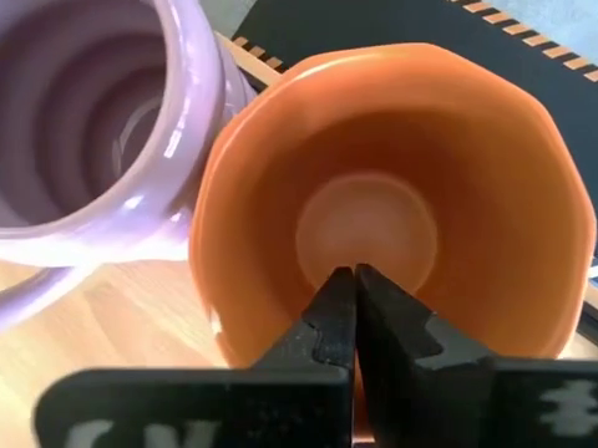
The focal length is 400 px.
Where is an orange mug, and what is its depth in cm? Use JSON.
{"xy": [390, 198], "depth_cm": 14.6}
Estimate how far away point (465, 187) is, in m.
0.123
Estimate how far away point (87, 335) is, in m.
0.344
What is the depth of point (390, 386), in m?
0.070
